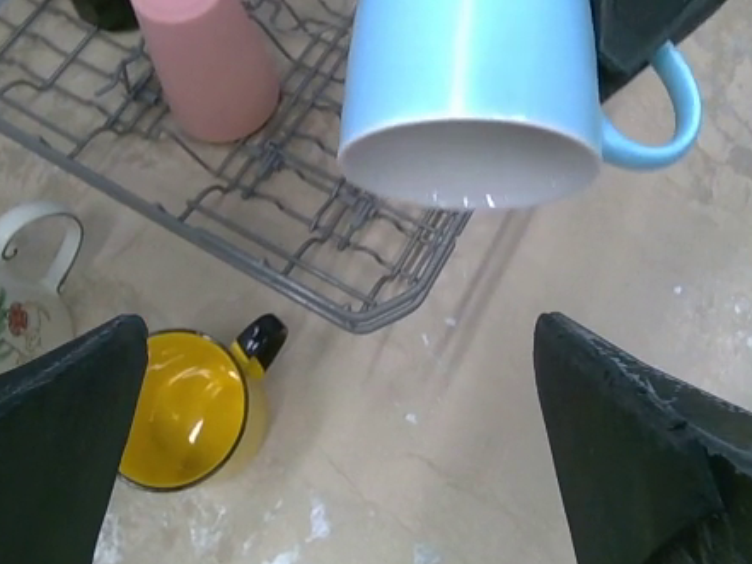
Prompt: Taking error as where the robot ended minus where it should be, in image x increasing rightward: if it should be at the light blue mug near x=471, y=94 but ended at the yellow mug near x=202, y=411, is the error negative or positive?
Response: Negative

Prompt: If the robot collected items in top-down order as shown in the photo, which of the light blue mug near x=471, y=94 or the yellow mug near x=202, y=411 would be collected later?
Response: The yellow mug

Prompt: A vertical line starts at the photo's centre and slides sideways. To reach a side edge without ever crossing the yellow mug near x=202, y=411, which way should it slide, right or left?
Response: Right

